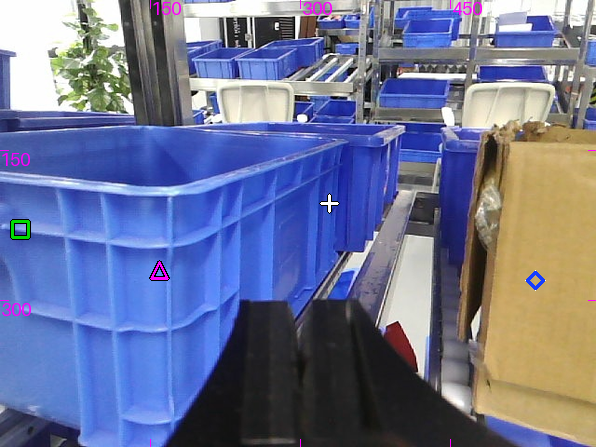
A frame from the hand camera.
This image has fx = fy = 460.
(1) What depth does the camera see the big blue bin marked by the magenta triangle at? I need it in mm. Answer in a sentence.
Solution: From the lens, the big blue bin marked by the magenta triangle is about 232 mm away.
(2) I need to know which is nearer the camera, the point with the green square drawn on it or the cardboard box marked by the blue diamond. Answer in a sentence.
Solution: Weighing the point with the green square drawn on it against the cardboard box marked by the blue diamond for camera distance, the nearer is the point with the green square drawn on it.
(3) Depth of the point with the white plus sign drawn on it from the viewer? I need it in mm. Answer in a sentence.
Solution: The point with the white plus sign drawn on it lies at roughly 529 mm from the camera.
